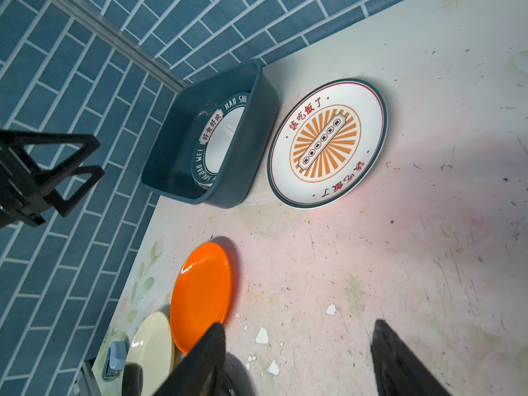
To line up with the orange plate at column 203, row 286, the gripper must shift left.
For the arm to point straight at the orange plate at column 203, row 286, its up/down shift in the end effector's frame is 8in down.
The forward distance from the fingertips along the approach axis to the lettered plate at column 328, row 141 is 10in.
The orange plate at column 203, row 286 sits 15in from the camera.
